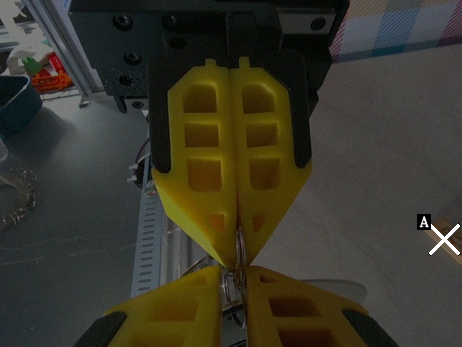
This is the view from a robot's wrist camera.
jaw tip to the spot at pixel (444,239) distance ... 0.409 metres
